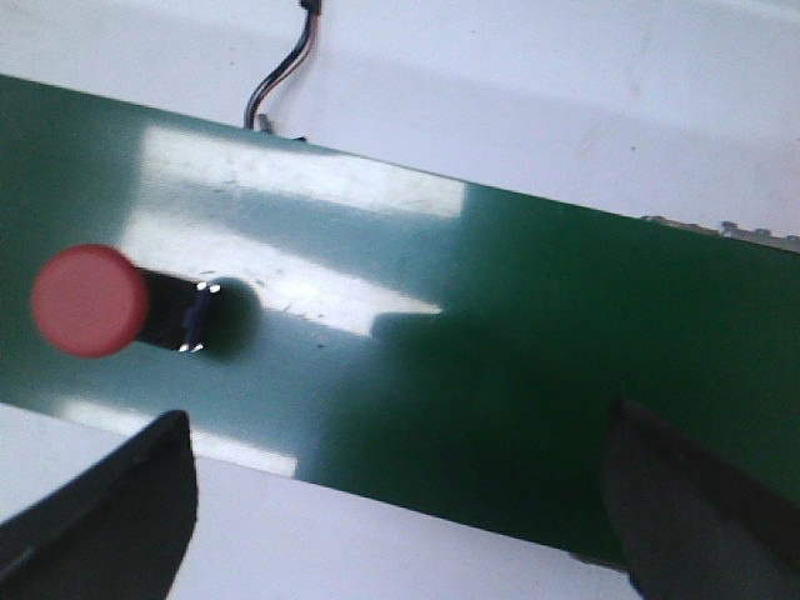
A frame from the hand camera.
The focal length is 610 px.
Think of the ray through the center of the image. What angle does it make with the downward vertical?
2°
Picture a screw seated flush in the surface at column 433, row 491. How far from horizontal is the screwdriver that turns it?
89°
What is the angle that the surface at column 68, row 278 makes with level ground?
4°
